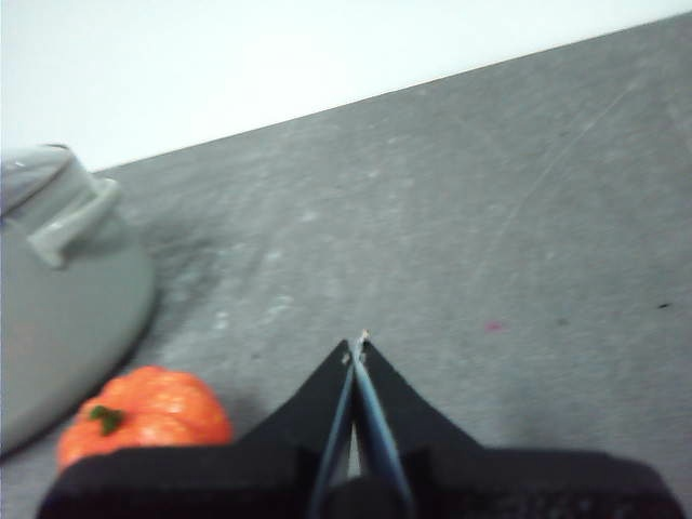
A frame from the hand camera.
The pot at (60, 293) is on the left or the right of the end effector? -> left
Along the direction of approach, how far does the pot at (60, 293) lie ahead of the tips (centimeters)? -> about 16 cm
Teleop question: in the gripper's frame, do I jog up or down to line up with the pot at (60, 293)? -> down
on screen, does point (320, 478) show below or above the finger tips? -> below
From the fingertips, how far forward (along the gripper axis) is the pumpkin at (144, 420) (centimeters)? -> about 8 cm
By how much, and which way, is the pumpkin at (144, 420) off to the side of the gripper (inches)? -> left: 4 in
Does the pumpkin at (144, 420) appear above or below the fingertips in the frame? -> below
